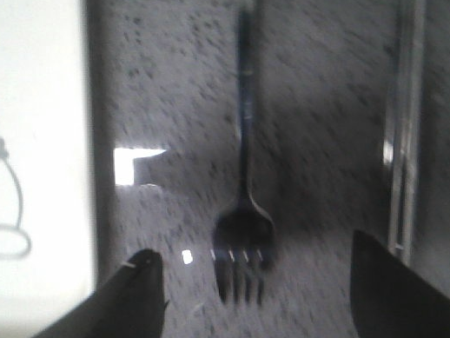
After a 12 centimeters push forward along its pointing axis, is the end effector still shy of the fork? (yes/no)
no
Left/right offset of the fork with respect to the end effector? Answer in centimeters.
0.7 centimeters to the left
